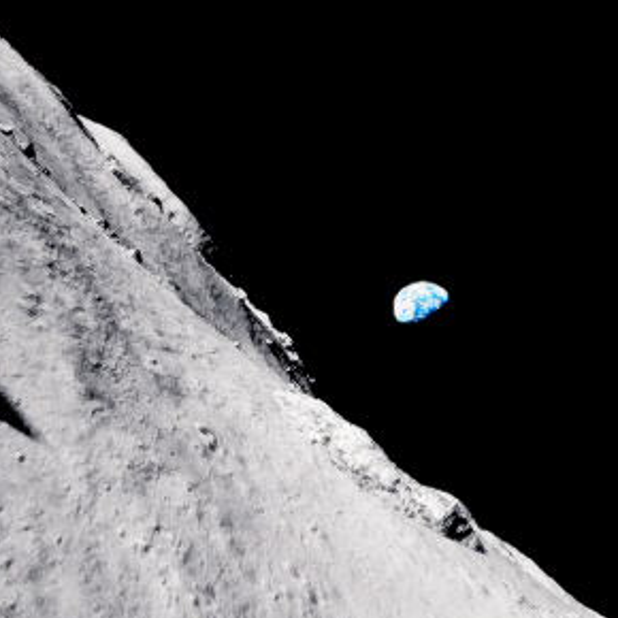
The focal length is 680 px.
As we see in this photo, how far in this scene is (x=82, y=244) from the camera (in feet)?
134

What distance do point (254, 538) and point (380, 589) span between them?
20.4 ft

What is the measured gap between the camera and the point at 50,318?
2401 centimetres

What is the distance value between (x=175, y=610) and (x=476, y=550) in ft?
86.2

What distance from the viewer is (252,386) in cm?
4342

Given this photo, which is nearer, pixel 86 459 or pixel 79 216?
pixel 86 459

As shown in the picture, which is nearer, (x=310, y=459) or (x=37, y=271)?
(x=37, y=271)

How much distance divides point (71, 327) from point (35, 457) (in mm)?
9569

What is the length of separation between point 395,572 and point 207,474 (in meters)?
9.59

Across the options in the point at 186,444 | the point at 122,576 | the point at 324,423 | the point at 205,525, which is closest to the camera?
the point at 122,576

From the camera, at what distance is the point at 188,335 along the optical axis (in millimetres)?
43377

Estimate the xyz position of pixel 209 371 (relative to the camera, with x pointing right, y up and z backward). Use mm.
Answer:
(-5315, -3625, -37665)

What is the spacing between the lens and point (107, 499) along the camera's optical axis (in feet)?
55.9

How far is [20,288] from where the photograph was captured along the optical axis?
24.0 metres

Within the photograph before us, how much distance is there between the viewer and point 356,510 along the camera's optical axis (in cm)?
3205

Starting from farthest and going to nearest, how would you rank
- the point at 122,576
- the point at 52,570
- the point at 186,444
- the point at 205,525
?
the point at 186,444
the point at 205,525
the point at 122,576
the point at 52,570

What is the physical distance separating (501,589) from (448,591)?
19.2 feet

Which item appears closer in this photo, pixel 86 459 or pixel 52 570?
pixel 52 570

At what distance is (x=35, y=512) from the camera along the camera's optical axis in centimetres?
1429

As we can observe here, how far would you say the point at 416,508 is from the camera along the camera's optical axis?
36.2 m

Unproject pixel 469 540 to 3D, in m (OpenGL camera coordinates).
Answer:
(9.13, -13.14, -36.96)

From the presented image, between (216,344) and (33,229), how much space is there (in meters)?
19.3

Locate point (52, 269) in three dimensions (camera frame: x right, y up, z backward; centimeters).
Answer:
(-1046, 146, -2903)
